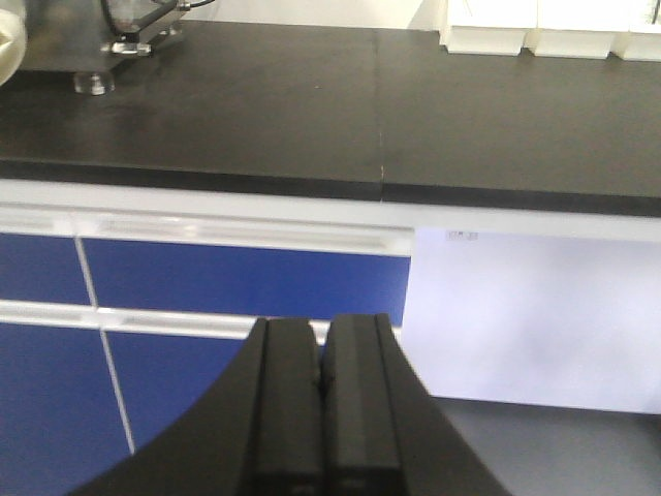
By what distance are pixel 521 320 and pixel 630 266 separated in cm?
22.4

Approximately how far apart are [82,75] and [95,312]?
12.71 inches

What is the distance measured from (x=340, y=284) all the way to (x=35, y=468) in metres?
0.646

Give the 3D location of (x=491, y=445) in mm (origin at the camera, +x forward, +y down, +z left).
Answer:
(1096, 471, -364)

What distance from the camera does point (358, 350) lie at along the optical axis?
9.8cm

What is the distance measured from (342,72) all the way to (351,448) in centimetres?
81.0

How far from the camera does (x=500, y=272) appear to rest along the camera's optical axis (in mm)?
984

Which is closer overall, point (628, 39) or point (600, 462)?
point (628, 39)

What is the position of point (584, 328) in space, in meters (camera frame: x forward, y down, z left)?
(1.035, 0.206, -0.531)

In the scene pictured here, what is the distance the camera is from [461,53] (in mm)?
947

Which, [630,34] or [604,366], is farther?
[604,366]

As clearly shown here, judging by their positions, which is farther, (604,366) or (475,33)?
(604,366)

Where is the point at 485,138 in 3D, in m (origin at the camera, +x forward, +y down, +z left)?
(0.615, -0.105, -0.199)

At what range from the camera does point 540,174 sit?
0.537 meters

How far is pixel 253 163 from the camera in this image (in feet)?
1.777

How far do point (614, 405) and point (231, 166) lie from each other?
1.066m

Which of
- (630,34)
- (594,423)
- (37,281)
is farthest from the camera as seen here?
(594,423)

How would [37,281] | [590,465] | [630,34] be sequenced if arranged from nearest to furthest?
[37,281] → [630,34] → [590,465]

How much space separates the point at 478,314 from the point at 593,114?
1.587ft

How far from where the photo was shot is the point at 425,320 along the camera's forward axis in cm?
106.5

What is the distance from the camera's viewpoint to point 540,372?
3.642 ft

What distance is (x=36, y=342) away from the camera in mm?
697

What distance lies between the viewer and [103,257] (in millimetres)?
615
